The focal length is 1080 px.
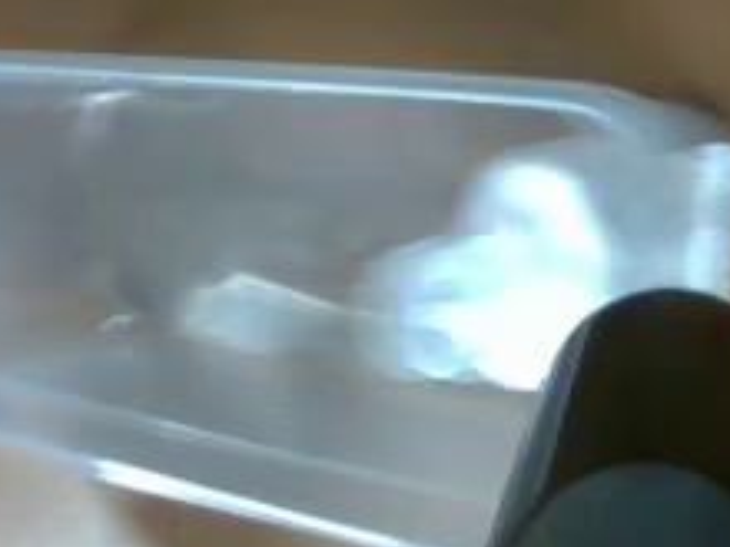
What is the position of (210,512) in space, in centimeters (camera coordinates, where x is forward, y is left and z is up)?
(50.6, 6.5, -10.6)

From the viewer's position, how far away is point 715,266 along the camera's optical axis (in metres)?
0.334

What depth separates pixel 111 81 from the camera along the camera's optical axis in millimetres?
490

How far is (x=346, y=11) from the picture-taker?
0.408 m

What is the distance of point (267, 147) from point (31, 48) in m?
0.140

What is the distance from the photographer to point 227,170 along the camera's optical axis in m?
0.459

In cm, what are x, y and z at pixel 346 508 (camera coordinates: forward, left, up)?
(45.7, 0.5, -9.6)

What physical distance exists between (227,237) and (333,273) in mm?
55

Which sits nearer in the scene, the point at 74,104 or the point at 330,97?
the point at 330,97

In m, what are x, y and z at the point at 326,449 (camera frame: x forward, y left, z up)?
(0.457, 0.013, -0.072)

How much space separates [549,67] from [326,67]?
9.5cm

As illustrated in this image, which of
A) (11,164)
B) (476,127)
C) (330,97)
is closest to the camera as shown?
(476,127)

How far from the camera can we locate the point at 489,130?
0.381 m

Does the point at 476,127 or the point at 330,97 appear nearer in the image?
the point at 476,127

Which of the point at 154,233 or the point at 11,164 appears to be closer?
the point at 154,233

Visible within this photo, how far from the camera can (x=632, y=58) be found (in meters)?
0.343

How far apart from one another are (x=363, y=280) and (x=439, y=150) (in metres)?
0.064

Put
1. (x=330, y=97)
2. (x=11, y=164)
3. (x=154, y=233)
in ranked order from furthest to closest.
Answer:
(x=11, y=164)
(x=154, y=233)
(x=330, y=97)

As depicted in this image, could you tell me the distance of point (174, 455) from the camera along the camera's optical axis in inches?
20.14

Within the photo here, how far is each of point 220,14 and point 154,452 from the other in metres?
0.201

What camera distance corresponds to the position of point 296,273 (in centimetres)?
44.8

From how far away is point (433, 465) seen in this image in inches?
16.76

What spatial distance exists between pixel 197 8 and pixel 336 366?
15.4 centimetres
